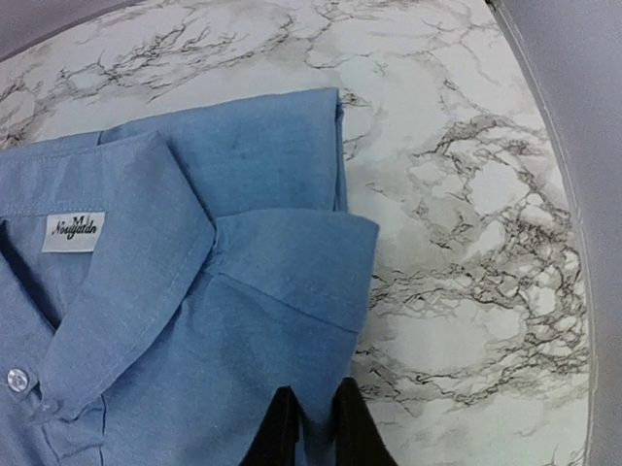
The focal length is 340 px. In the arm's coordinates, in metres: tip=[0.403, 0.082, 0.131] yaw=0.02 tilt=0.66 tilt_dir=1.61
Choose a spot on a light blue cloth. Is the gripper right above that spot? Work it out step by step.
Light blue cloth: at (219, 293)
Spot straight below the gripper: (306, 347)
Error right in the image ≈ -0.034 m
Error up in the image ≈ 0.034 m
Image right, in the arm's axes = (cos(yaw), sin(yaw)) = (cos(0.02), sin(0.02)) = (1.000, 0.020)
Image up, in the arm's axes = (-sin(yaw), cos(yaw)) = (-0.020, 1.000)
Move = error right * image right + error up * image up = -0.034 * (1.000, 0.020) + 0.034 * (-0.020, 1.000) = (-0.035, 0.033) m
Target = tip + move = (0.403, 0.082) + (-0.035, 0.033) = (0.368, 0.115) m
Length of the move = sqrt((-0.035)^2 + 0.033^2) = 0.048 m
Lined up (within 0.02 m)? 0.048 >= 0.02, so no
